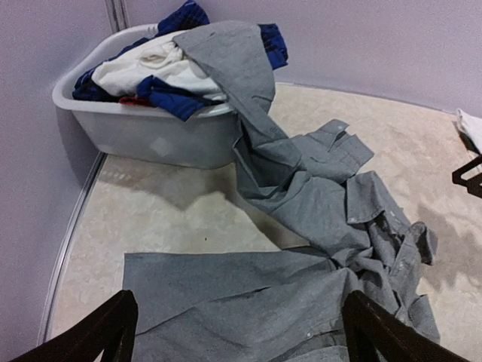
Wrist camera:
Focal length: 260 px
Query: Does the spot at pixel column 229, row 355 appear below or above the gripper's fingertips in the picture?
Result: Below.
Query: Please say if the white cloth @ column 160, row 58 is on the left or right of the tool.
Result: Left.
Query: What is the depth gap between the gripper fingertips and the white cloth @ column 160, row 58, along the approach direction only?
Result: 11.2 in.
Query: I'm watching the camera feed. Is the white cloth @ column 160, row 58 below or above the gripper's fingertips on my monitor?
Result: Above.
